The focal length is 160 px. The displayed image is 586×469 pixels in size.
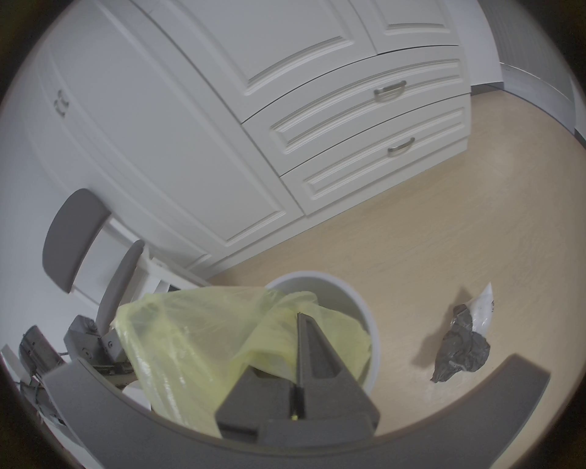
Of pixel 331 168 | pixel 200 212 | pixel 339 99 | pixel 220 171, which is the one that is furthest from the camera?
pixel 200 212

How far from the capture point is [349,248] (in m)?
0.501

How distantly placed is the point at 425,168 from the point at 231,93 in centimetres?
70.2

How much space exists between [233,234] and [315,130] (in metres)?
0.461

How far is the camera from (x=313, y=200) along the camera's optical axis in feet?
1.740

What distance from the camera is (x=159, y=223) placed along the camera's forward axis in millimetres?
499

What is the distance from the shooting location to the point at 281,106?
316mm

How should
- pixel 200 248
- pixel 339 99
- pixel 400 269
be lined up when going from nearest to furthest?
pixel 339 99 < pixel 400 269 < pixel 200 248

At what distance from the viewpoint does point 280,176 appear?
457 mm

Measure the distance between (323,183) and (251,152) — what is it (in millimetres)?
235

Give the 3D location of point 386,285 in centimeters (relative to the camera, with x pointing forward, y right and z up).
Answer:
(37.5, 24.9, -13.5)

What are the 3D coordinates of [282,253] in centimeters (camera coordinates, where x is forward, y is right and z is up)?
(64.5, -4.3, -7.6)

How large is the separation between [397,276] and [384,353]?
0.652ft

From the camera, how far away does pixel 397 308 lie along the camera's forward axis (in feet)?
1.075

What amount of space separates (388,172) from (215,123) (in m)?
0.553

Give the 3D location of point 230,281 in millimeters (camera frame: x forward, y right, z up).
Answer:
(712, -298, -223)

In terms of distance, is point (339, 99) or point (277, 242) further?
point (277, 242)

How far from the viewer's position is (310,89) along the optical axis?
29.1 cm

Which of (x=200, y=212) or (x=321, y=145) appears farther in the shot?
(x=200, y=212)

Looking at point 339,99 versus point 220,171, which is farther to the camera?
point 220,171

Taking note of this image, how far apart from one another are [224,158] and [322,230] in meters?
0.420

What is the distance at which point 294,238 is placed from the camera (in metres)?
0.660

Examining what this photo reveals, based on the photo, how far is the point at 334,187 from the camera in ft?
1.657
